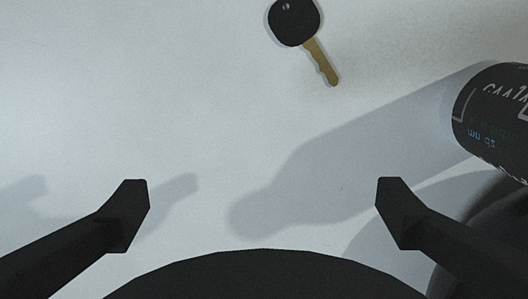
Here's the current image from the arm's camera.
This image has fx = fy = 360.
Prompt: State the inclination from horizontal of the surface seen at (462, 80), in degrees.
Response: 90

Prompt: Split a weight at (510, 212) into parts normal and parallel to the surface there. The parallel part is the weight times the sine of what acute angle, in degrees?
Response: 82

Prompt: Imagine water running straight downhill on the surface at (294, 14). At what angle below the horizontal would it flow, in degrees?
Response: 0

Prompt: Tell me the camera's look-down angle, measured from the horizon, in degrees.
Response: 71

